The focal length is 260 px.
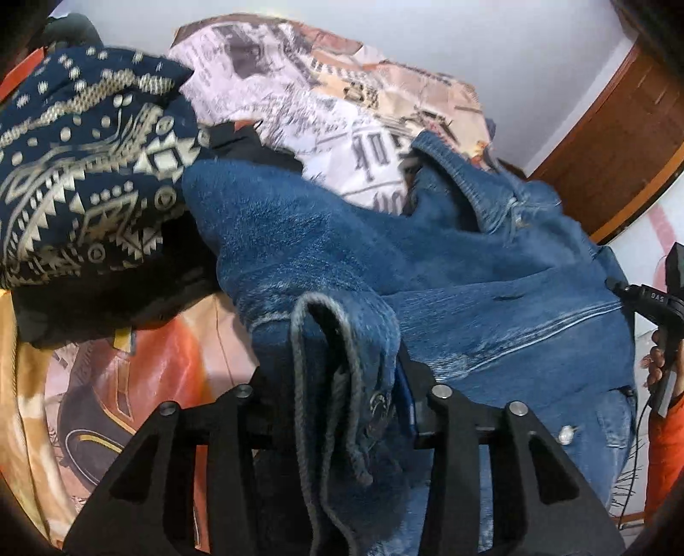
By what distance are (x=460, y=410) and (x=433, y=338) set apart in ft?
0.237

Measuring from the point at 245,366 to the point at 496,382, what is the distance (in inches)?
6.43

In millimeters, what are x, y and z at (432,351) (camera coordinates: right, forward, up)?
(48, 132, -40)

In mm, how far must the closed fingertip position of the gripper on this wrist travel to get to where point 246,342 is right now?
84

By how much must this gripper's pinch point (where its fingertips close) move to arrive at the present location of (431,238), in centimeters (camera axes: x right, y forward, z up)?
(5.8, 3.3, 5.9)

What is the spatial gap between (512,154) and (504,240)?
2006mm

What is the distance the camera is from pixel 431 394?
0.074 m

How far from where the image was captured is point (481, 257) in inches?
6.81

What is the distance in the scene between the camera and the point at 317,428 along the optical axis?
74 millimetres

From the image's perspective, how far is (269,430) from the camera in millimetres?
68

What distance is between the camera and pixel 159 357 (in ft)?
0.513

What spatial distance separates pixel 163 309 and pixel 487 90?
67.71 inches

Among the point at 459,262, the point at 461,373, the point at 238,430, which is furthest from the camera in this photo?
the point at 459,262

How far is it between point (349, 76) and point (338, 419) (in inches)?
19.95

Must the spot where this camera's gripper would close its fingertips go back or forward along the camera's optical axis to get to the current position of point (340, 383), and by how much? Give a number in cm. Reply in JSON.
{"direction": "back", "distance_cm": 5.5}

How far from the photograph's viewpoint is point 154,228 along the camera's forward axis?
0.111 metres

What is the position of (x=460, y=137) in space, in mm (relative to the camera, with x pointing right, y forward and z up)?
(249, 464, 294)

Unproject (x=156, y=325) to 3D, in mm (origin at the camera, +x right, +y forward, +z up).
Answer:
(-146, 166, -39)

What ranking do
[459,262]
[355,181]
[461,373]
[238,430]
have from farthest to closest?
[355,181] → [459,262] → [461,373] → [238,430]

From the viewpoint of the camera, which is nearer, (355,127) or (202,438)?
(202,438)

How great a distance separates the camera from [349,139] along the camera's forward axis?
22.8 cm

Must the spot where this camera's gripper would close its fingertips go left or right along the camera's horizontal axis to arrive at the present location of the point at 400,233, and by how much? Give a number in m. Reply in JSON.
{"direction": "right", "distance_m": 0.036}

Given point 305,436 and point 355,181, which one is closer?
point 305,436

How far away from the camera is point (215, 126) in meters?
0.241

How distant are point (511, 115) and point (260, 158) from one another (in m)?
1.829

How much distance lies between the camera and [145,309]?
5.87 inches

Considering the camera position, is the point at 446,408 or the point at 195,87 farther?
the point at 195,87
